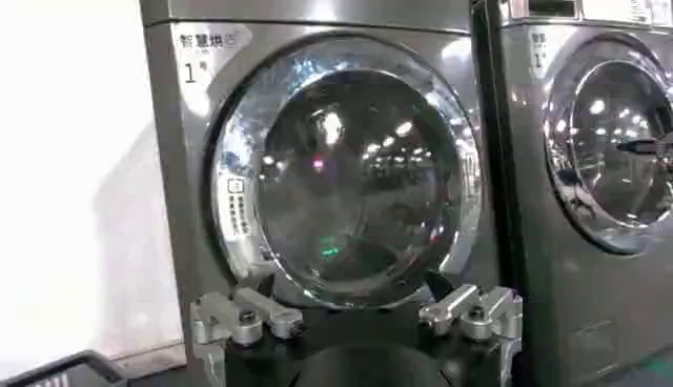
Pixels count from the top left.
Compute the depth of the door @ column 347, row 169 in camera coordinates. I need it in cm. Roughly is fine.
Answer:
71 cm.
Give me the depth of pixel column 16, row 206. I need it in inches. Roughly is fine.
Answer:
42 in.
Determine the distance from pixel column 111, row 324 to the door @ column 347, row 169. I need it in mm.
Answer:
1051 mm.
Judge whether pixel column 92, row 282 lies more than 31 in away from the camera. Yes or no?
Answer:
Yes.
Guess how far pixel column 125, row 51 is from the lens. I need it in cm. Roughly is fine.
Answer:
117 cm.
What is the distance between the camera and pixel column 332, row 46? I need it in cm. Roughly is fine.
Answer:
64 cm.
